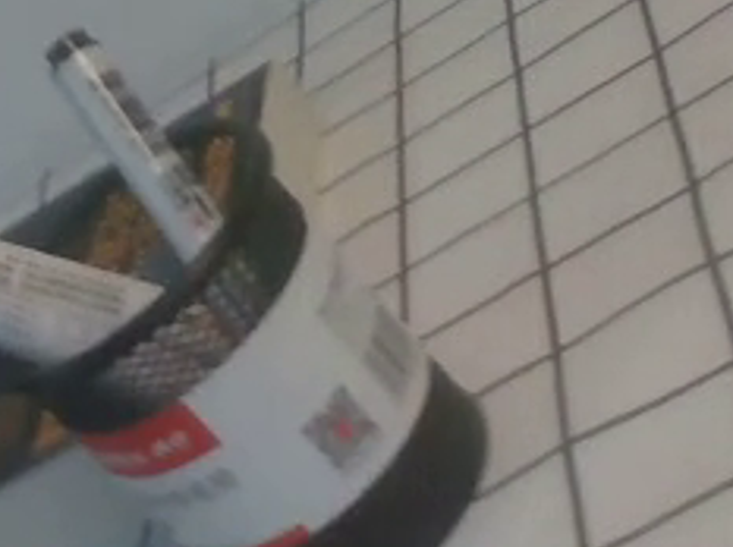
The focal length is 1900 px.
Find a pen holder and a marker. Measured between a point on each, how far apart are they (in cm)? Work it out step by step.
Pen holder: at (278, 419), depth ≈ 44.9 cm
Marker: at (114, 114), depth ≈ 46.4 cm
Offset across the image ≈ 8.3 cm
Depth offset = 46.4 - 44.9 = 1.5 cm
Total distance = √(offset across the image² + depth offset²) = √(8.3² + 1.5²) = 8.4 cm
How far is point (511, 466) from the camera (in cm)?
47.6
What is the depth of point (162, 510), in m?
0.469
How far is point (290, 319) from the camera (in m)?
0.447
